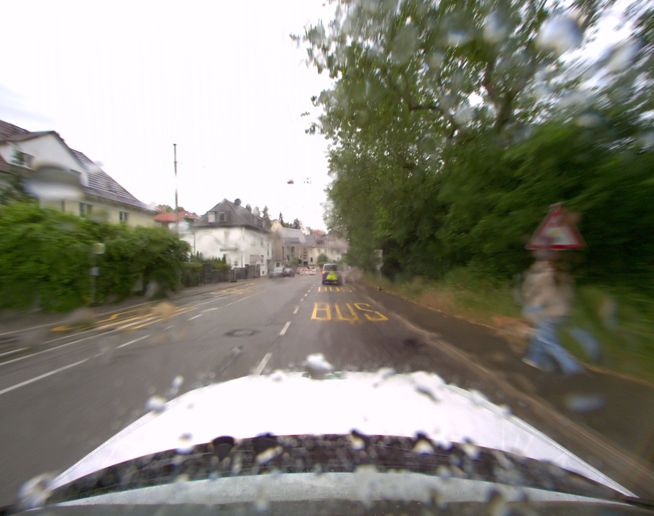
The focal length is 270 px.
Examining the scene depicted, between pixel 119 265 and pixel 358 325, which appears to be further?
pixel 119 265

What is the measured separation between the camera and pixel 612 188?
6.77 metres

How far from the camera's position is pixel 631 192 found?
6029 mm

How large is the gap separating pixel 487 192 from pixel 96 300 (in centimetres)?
1492

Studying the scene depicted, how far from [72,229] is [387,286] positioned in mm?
14915

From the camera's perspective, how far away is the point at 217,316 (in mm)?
8846

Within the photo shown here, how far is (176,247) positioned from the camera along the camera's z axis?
55.3 ft

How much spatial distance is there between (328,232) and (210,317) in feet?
114

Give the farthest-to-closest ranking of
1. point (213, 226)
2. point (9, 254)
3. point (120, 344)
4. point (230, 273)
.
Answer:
point (213, 226), point (230, 273), point (9, 254), point (120, 344)

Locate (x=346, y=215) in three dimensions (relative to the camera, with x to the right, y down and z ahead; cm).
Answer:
(235, -512, 3373)

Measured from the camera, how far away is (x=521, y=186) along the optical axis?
8.00 m

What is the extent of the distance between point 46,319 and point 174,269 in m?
8.48

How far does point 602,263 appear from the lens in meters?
6.84

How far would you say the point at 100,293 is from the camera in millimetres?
11367

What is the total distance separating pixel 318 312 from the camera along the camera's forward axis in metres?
9.31

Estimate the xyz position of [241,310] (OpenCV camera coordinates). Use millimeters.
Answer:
(-3212, 1951, 10101)

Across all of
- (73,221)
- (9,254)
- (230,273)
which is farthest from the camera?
(230,273)

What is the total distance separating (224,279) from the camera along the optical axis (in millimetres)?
26839

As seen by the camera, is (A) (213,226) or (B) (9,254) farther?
(A) (213,226)

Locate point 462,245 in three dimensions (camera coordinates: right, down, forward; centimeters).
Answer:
(567, -51, 1162)

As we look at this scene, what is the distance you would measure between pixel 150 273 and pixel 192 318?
934cm

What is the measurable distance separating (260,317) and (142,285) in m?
10.5

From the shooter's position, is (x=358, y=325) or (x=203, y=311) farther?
(x=203, y=311)
